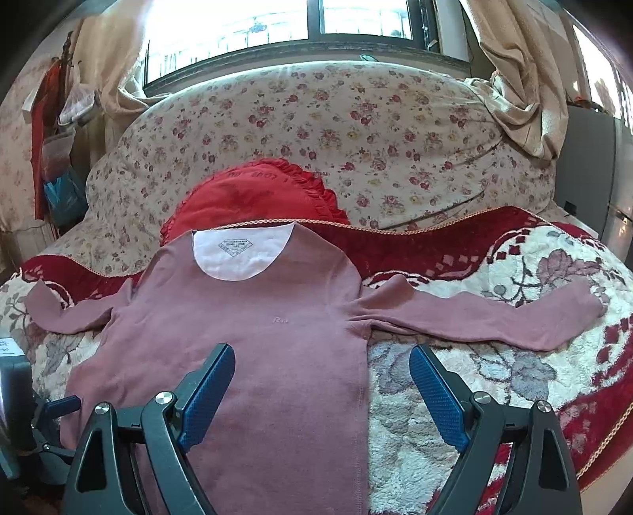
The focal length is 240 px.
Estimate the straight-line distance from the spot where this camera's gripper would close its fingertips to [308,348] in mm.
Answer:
133

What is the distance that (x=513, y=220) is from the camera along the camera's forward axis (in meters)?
0.407

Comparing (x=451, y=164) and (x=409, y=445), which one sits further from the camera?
(x=451, y=164)

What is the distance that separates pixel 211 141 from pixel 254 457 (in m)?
0.667

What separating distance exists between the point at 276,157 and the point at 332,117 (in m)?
0.171

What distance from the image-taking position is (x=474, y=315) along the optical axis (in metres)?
0.283

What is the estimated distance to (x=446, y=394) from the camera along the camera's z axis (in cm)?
7.4

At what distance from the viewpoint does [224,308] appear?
0.322 meters

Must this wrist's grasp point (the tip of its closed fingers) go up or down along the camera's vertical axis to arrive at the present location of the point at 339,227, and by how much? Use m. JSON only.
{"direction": "up", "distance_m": 0.133}

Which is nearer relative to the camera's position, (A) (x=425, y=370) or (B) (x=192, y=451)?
(A) (x=425, y=370)

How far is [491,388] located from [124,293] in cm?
54.8

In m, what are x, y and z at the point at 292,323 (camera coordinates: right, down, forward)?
(-0.033, 0.052, 0.298)

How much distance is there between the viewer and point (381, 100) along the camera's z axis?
46.7 cm

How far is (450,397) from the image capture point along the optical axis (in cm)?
7.2

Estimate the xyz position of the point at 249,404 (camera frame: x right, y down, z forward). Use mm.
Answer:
(-63, 112, 197)

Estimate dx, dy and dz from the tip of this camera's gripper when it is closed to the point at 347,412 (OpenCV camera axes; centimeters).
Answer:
(2.4, 7.8, 6.0)

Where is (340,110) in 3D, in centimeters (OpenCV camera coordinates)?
(5.3, -41.3, 48.6)

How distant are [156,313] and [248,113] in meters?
0.524

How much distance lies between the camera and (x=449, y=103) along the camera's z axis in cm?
44.4

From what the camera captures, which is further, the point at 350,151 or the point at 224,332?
the point at 350,151

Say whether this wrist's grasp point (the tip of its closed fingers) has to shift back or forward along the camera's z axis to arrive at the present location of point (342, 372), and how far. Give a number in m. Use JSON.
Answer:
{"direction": "forward", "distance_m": 0.094}

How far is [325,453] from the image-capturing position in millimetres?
160

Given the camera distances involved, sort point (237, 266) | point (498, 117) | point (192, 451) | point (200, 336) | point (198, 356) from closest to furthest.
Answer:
point (192, 451) < point (198, 356) < point (200, 336) < point (237, 266) < point (498, 117)

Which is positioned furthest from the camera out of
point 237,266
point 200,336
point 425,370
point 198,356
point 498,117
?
point 498,117

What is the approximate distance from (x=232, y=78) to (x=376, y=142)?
0.462 m

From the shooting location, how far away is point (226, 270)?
0.360m

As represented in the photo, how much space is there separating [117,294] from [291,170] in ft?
1.400
